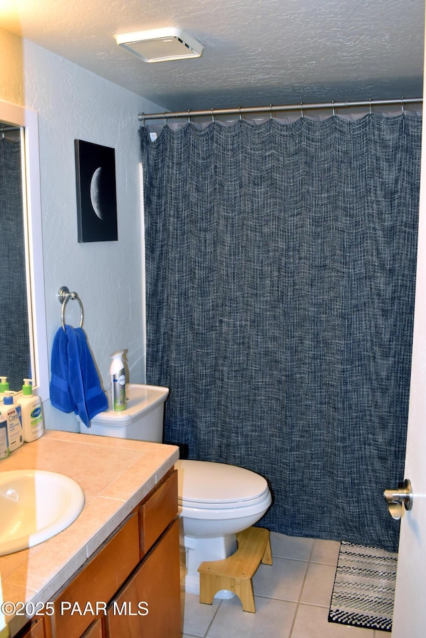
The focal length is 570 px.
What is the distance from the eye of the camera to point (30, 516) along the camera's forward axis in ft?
4.91

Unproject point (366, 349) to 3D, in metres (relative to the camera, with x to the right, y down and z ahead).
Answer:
(0.68, 0.13, 2.53)

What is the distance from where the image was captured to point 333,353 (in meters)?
2.57

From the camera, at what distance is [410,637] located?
3.89 feet

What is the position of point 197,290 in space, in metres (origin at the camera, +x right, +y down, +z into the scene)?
(-0.07, -0.13, 2.70)

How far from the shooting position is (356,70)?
225 centimetres

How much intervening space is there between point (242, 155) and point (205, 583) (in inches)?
72.1

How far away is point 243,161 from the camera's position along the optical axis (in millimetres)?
2568

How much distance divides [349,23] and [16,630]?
1815 mm

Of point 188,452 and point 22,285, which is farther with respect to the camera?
point 188,452

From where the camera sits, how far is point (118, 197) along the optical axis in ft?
8.34

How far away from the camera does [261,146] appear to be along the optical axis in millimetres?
2539

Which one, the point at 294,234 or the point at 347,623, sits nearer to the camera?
the point at 347,623

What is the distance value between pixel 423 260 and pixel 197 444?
6.18 feet

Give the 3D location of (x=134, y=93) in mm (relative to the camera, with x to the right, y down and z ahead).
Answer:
(-361, -1034, 2607)

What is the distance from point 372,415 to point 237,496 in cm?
78

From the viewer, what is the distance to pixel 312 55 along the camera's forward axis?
6.70ft

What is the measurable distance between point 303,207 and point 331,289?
38 centimetres

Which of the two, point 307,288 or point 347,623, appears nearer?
point 347,623

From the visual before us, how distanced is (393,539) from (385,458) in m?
0.39

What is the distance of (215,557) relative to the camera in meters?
2.34
